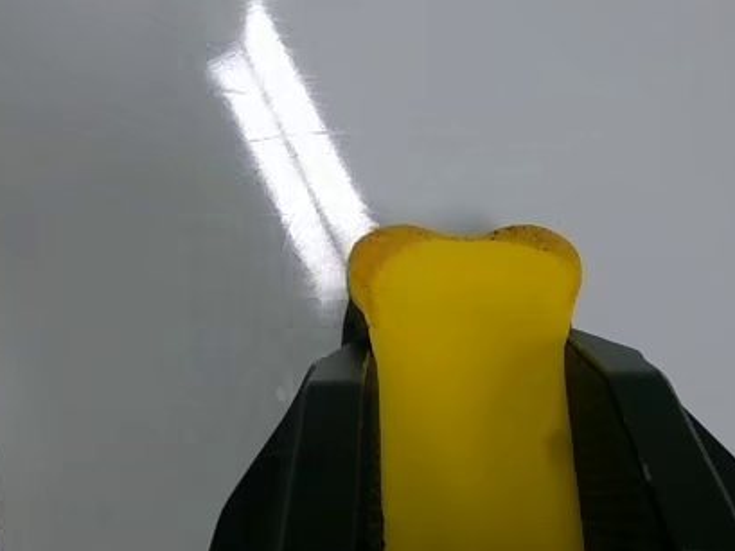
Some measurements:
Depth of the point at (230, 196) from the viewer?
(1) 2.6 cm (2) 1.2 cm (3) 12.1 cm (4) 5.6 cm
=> (3)
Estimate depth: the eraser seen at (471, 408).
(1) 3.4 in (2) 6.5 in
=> (1)
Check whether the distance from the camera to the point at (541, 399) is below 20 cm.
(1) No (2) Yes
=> (2)
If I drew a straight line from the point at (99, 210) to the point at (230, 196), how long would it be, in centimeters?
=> 2.1 cm
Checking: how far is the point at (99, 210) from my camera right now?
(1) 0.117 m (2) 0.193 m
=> (1)
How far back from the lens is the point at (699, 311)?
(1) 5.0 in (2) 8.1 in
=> (1)
